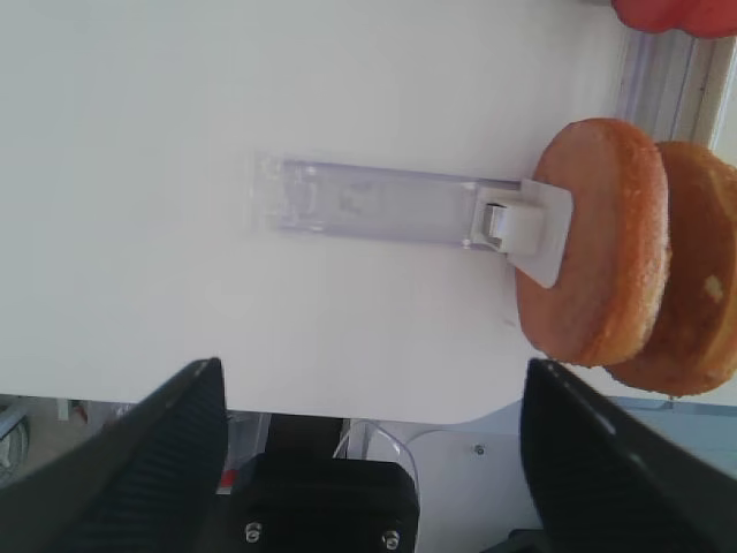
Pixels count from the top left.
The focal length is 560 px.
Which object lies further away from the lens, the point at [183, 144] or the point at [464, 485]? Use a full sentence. Of the two, the point at [183, 144] and the point at [464, 485], the farther is the point at [464, 485].
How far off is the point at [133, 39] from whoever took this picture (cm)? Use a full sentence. In camera coordinates, the point at [133, 39] has a depth of 24.1 cm.
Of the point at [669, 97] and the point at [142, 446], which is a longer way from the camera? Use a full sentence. Of the point at [669, 97] and the point at [142, 446], the more remote from the camera is the point at [669, 97].
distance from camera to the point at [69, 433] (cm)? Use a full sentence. The point at [69, 433] lies at roughly 101.7 cm from the camera.
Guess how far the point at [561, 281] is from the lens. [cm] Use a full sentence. The estimated depth of the point at [561, 281] from the camera is 21.0 cm.
